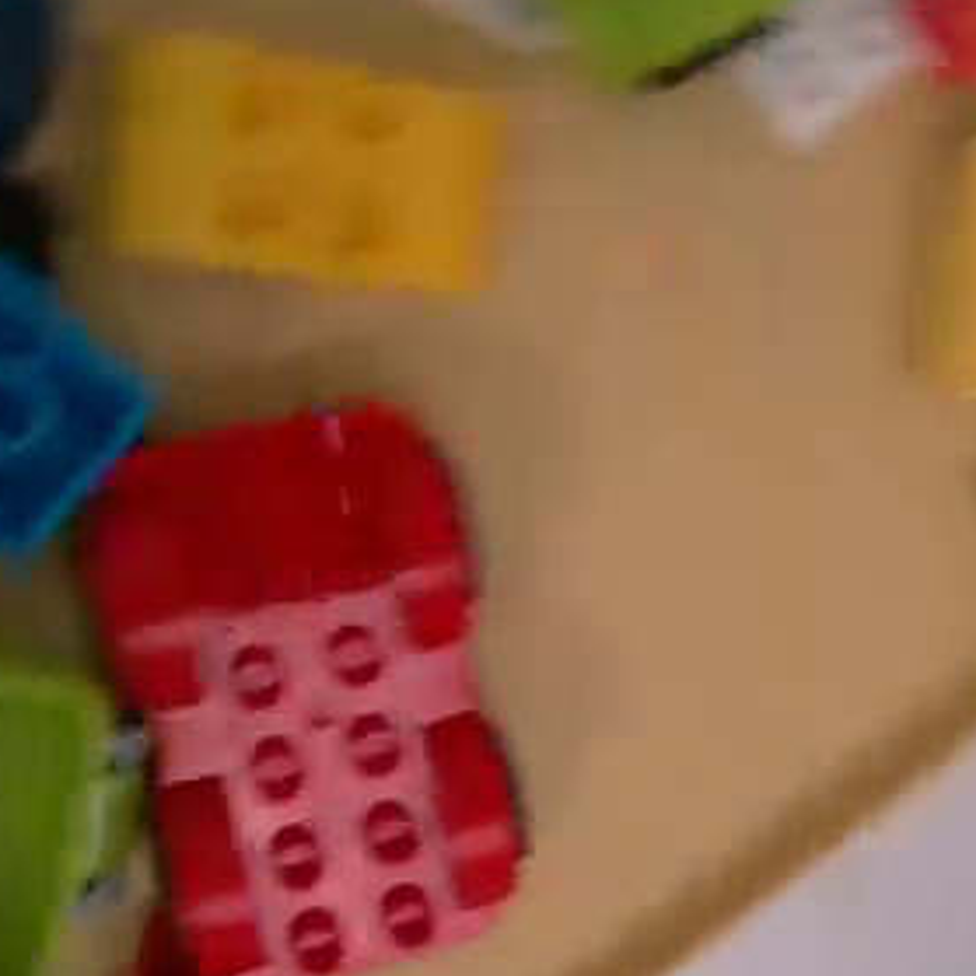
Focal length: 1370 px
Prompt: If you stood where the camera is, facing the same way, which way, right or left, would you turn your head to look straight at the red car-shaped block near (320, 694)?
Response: Left.

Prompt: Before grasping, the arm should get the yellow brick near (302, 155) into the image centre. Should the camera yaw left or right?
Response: Left.

